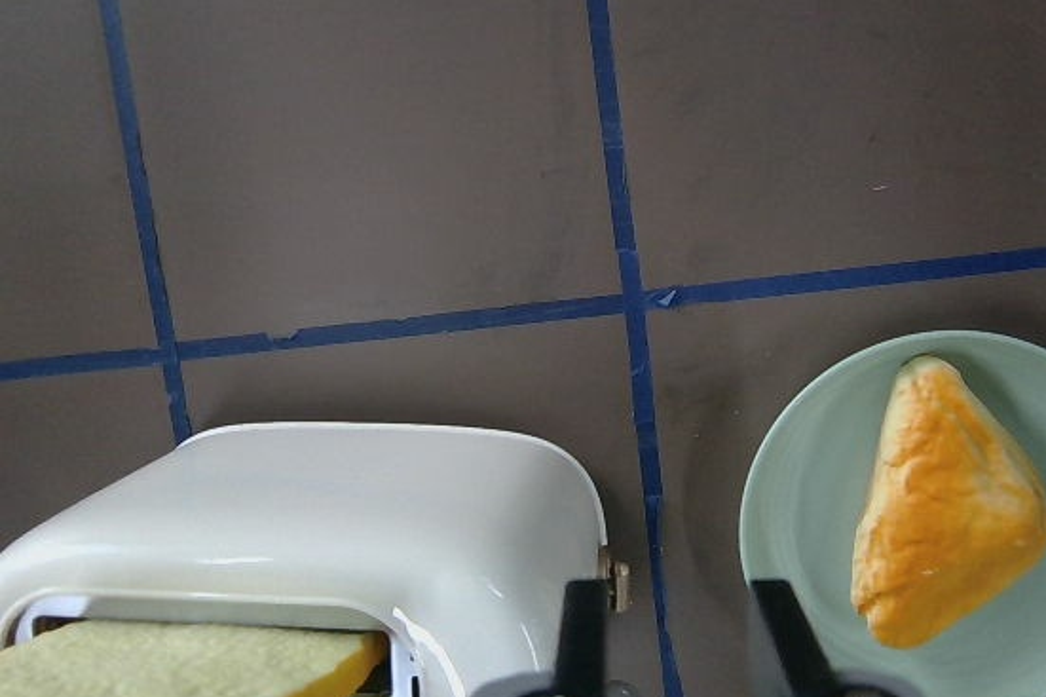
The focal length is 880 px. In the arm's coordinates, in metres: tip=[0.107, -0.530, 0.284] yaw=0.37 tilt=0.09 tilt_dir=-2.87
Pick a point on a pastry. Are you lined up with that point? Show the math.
Pastry: at (948, 508)
Going straight down, the gripper lands at: (685, 381)
Offset right in the image ~ 0.118 m
Offset up in the image ~ -0.051 m
Image right, in the arm's axes = (cos(yaw), sin(yaw)) = (cos(0.37), sin(0.37)) = (0.932, 0.362)
Image up, in the arm's axes = (-sin(yaw), cos(yaw)) = (-0.362, 0.932)
Move = offset right * image right + offset up * image up = 0.118 * (0.932, 0.362) + (-0.051) * (-0.362, 0.932) = (0.128, -0.005) m
New position = tip + move = (0.107, -0.530) + (0.128, -0.005) = (0.235, -0.535) m
Distance to move = sqrt(0.128**2 + (-0.005)**2) = 0.128 m
Lined up (within 0.02 m)? 0.128 >= 0.02, so no
